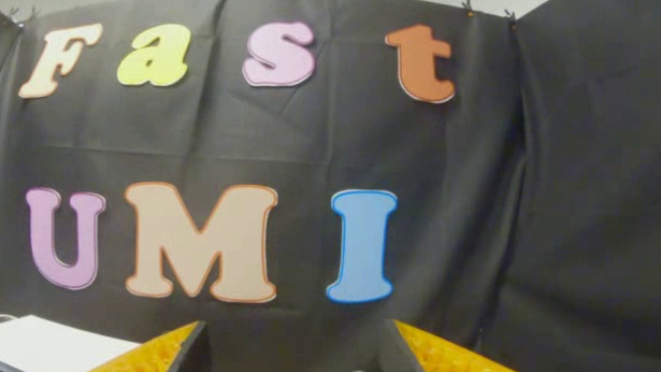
Between the spot at pixel 449,165 and the microwave near 38,351, the one closer to the camera is the microwave near 38,351.
The range from the camera to the spot at pixel 460,195 is 848 mm.
Taking depth into account, the microwave near 38,351 and the spot at pixel 364,333 are 738 mm apart.
In this image, the depth of the spot at pixel 116,290 is roughly 699 mm.
Straight-line distance, the spot at pixel 116,290 to the spot at pixel 377,300: 656 mm.
The Euclidean distance from the spot at pixel 449,165 to the spot at pixel 104,147 measures 906 mm.
From the look of it, the spot at pixel 377,300 is 808 mm from the camera.
From the lens, the spot at pixel 364,333 is about 792 mm away.
